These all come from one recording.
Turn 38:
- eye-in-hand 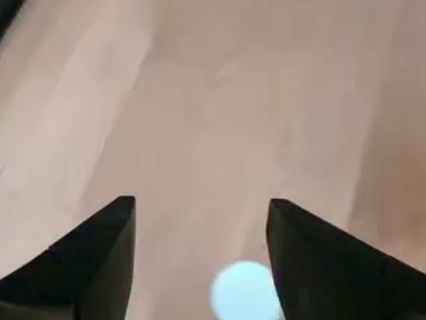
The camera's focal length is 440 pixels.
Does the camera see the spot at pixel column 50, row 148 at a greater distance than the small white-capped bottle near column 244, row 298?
Yes
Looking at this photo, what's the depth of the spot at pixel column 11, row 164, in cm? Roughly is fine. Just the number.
25
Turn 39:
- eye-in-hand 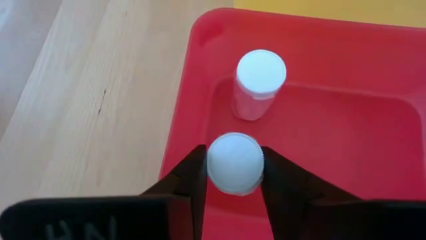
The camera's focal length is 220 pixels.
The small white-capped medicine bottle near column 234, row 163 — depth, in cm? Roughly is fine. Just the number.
9
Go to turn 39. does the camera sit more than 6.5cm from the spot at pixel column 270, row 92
Yes
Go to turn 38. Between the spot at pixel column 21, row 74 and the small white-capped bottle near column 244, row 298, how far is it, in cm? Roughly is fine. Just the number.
20
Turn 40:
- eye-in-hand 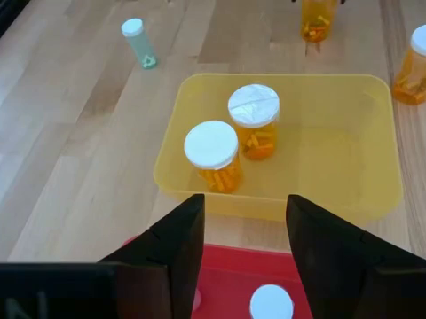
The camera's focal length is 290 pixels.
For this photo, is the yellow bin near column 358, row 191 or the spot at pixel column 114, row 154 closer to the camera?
yellow bin near column 358, row 191
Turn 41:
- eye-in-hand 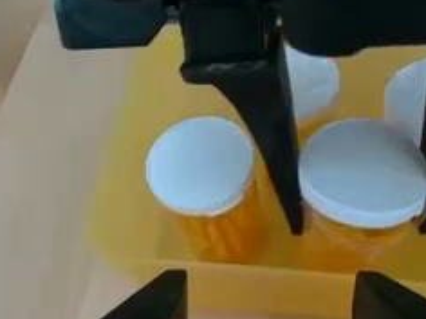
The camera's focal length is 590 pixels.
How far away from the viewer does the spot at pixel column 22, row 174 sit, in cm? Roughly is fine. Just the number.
34
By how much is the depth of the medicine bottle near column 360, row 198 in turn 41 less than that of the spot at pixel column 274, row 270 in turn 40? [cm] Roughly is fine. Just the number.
3
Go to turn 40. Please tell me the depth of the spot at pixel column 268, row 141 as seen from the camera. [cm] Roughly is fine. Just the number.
27
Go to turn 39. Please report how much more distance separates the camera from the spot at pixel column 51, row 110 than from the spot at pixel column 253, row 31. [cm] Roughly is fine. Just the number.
6
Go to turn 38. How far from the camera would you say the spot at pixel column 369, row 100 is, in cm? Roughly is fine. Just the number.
27
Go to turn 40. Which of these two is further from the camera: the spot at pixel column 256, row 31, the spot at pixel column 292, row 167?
spot at pixel column 256, row 31
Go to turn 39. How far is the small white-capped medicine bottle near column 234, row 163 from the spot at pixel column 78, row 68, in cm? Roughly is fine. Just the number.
18
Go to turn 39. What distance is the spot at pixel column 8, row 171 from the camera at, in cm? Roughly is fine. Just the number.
17
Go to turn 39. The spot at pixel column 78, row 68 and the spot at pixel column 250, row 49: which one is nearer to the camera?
spot at pixel column 250, row 49
